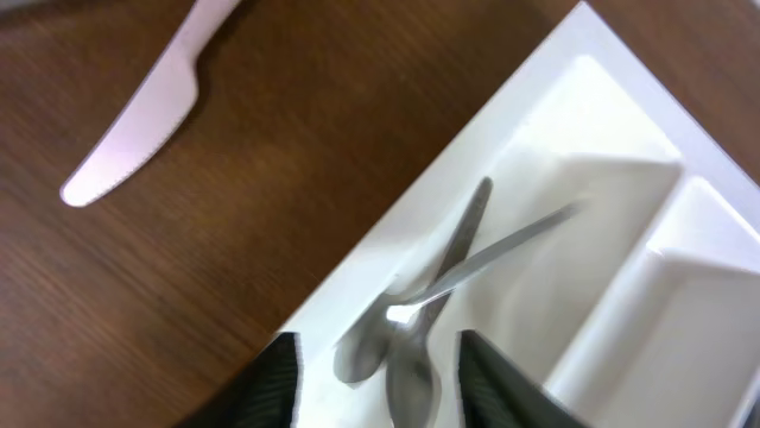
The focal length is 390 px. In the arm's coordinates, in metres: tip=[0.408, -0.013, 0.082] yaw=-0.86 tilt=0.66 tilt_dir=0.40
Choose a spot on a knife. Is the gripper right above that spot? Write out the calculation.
Knife: pixel (151, 117)
Where the gripper would land: (349, 330)
Error right in the image ≈ -0.088 m
Error up in the image ≈ 0.091 m
Image right, in the arm's axes = (cos(yaw), sin(yaw)) = (cos(-0.86), sin(-0.86)) = (0.652, -0.758)
Image up, in the arm's axes = (-sin(yaw), cos(yaw)) = (0.758, 0.652)
Move = error right * image right + error up * image up = -0.088 * (0.652, -0.758) + 0.091 * (0.758, 0.652) = (0.012, 0.126) m
New position = tip + move = (0.408, -0.013) + (0.012, 0.126) = (0.420, 0.113) m
Distance to move = sqrt(0.012^2 + 0.126^2) = 0.127 m
Lined up (within 0.02 m)? 0.127 >= 0.02, so no
